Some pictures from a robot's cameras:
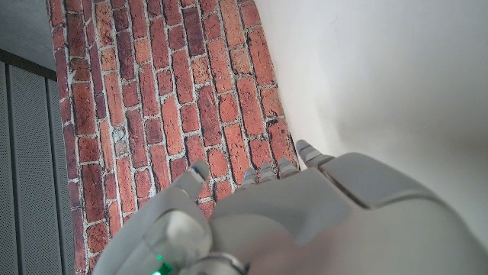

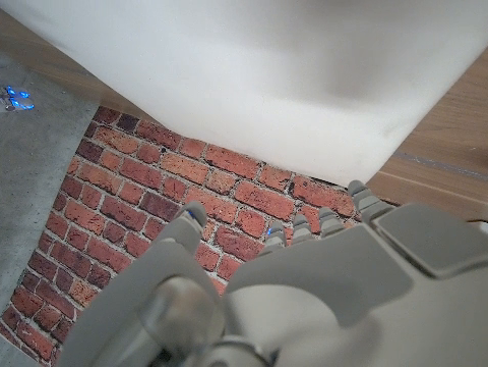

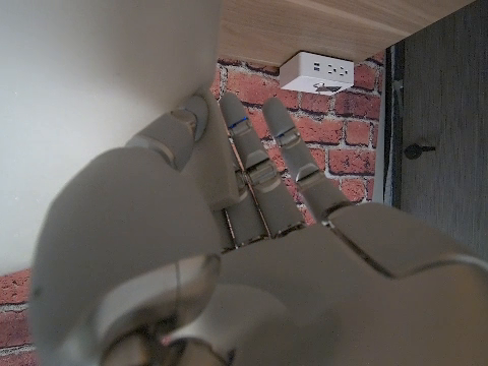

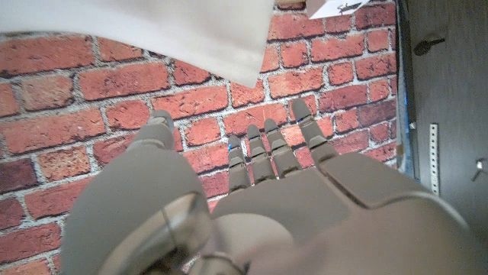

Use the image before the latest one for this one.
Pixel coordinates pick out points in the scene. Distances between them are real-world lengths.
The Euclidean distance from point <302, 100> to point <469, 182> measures 1.210 m.
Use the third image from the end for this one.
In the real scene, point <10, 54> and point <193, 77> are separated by 0.757 m, point to point.
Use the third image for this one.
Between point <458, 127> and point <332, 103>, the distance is 1.129 m.
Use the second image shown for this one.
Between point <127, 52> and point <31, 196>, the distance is 0.866 m.
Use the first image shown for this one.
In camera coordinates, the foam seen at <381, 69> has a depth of 0.130 m.
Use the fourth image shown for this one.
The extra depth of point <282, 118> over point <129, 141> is 0.091 m.
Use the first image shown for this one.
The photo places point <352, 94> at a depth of 0.172 m.
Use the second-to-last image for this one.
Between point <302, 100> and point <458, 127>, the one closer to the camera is point <302, 100>.
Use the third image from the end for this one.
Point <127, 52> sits 0.362 m from the camera.
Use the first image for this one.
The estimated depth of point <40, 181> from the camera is 1.026 m.
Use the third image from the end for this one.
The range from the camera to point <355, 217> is 0.560 m.
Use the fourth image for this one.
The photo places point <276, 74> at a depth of 0.464 m.
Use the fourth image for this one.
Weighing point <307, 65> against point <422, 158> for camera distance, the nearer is point <307, 65>.
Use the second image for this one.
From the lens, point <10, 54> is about 0.749 m away.
